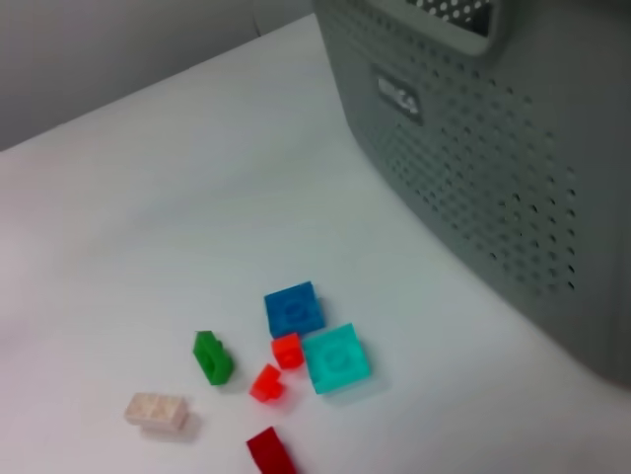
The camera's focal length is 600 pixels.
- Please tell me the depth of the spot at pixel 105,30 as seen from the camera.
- 73.4 cm
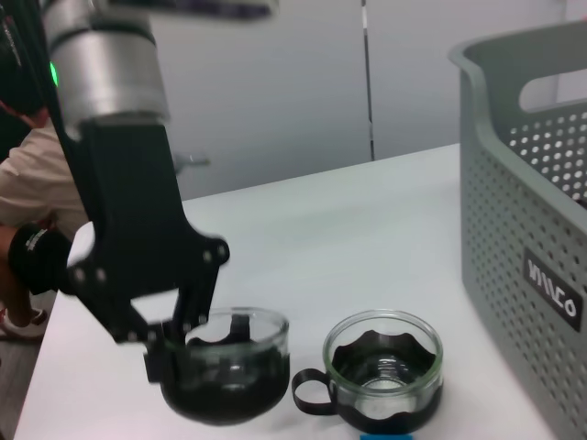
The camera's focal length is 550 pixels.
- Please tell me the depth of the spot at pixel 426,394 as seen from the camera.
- 33.7 cm
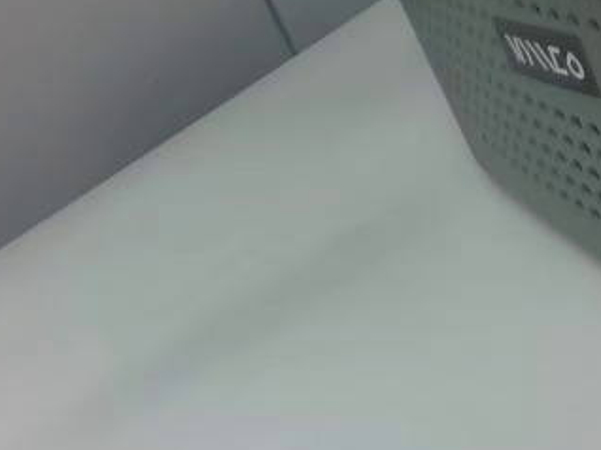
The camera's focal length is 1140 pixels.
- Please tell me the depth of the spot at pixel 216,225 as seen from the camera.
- 62.3 cm
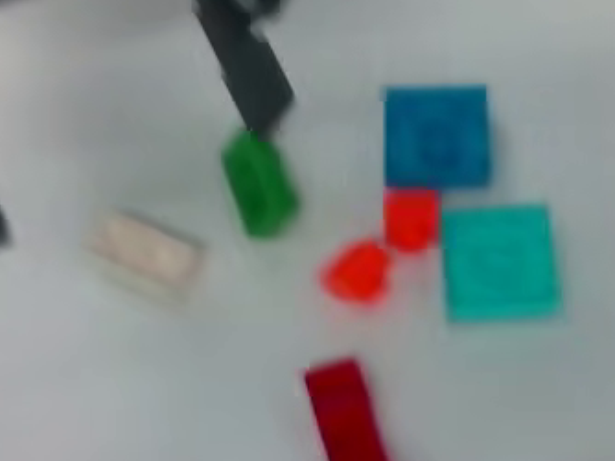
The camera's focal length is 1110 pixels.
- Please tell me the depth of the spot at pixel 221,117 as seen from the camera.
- 36.1 cm
